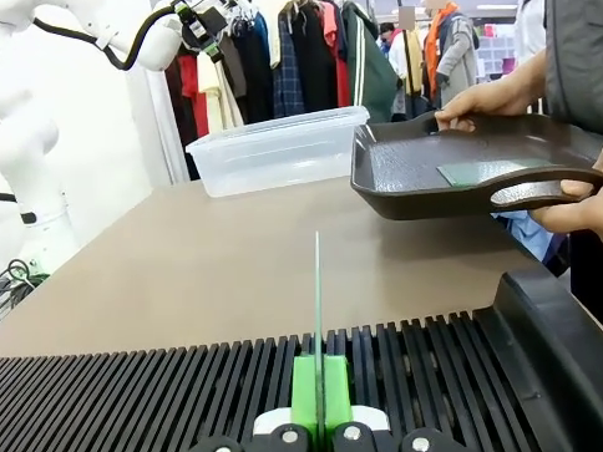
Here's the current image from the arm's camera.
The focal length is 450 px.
1. Along the viewing direction, how far away is the point at 550,278? Roughly is fine. Tell me briefly.
In this image, the depth of the point at 550,278 is roughly 0.25 meters.
2. At what distance from the camera does the point at 289,89 appear? Roughly is fine. Tell me briefly.
From where the picture was taken, the point at 289,89 is about 1.91 meters away.
3. How far back from the lens is the point at 411,374? Roughly is fine. Tell me briefly.
The point at 411,374 lies at roughly 0.24 meters from the camera.
